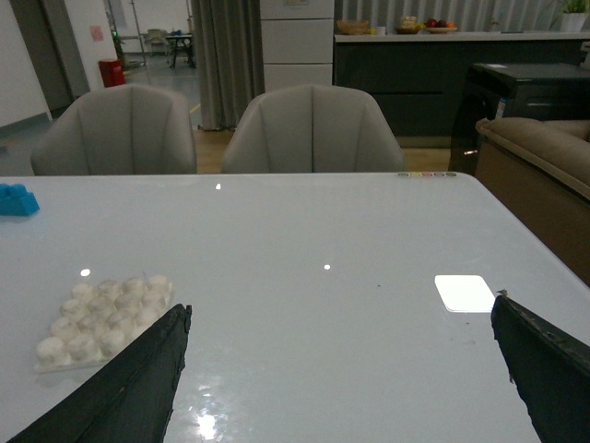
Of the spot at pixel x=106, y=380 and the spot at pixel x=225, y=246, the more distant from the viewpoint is the spot at pixel x=225, y=246.
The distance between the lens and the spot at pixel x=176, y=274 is 54.8 cm.
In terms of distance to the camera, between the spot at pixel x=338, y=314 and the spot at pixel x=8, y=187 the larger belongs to the spot at pixel x=8, y=187.
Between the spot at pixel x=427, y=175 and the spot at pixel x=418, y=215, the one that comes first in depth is the spot at pixel x=418, y=215.
